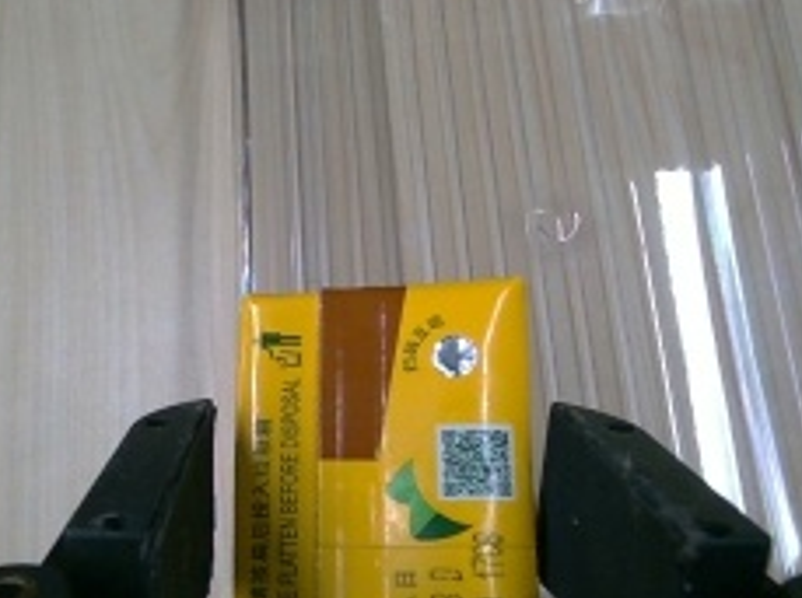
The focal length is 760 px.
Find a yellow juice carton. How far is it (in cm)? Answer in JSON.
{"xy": [383, 522], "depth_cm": 8.2}
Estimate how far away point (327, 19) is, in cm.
25.4
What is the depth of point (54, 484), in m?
0.225
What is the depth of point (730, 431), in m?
0.204
